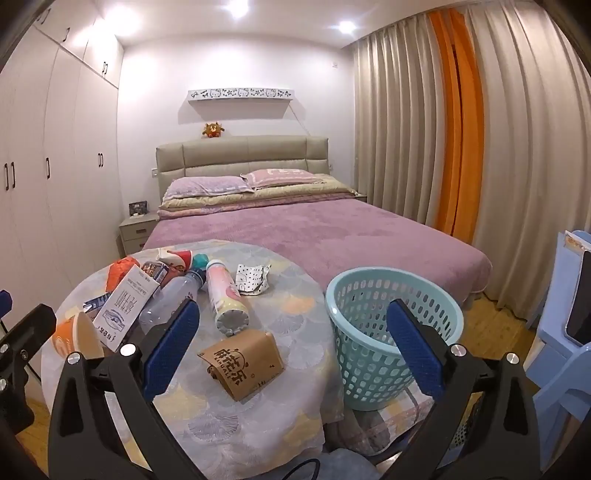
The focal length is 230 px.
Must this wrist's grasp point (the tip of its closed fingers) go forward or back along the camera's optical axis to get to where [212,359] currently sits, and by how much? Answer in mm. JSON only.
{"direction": "forward", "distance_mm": 71}

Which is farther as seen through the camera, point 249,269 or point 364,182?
point 364,182

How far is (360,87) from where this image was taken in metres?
2.281

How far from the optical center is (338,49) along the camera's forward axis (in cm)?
221.5

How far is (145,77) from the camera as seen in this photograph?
5.164 feet

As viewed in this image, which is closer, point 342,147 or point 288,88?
point 288,88

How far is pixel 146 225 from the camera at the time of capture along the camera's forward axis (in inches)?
72.62

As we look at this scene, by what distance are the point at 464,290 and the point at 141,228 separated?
2.544 metres

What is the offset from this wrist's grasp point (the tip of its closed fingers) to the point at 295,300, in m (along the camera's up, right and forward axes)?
(-0.067, -0.002, 0.249)

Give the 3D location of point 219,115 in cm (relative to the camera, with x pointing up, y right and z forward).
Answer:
(133.5, -81.7, 208.1)

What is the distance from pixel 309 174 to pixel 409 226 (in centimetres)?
107.8

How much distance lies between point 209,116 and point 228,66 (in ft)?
2.117

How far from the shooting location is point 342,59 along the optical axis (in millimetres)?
2286

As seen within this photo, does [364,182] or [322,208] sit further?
[364,182]

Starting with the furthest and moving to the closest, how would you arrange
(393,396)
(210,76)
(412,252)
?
(210,76), (412,252), (393,396)

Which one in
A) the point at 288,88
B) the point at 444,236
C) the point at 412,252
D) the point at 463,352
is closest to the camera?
the point at 463,352

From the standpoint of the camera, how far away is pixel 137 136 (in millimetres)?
1801

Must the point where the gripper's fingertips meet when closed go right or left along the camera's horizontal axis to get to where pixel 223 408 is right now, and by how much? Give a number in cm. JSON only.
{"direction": "left", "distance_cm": 8.0}

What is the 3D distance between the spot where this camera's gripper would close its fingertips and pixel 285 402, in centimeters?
16.1

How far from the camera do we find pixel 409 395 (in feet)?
1.280

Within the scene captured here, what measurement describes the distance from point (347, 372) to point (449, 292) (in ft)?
2.495

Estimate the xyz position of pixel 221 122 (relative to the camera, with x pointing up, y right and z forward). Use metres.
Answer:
(1.254, -0.802, 2.121)

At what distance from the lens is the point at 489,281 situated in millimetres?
1284

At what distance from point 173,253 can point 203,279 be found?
0.281 feet

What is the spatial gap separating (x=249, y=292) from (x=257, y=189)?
1.524 metres

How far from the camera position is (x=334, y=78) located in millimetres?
2356

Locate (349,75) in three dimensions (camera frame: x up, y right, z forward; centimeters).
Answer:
(218.2, 70.9, 240.2)
